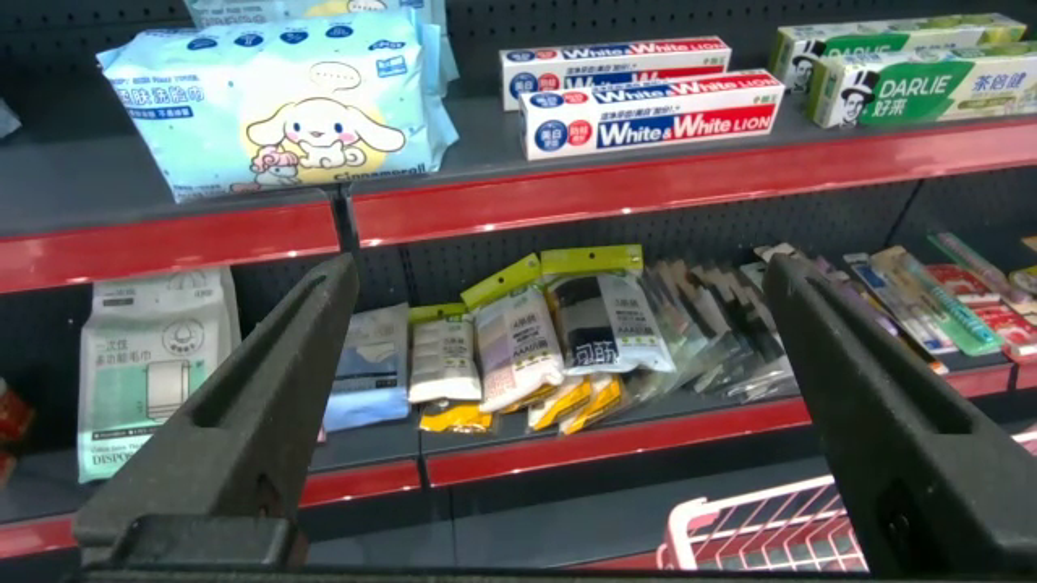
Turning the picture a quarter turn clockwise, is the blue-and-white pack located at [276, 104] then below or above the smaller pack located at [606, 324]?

above

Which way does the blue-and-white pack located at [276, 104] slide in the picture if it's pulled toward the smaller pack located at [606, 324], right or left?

right

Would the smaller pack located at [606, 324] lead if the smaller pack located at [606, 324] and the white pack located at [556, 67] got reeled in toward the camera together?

no

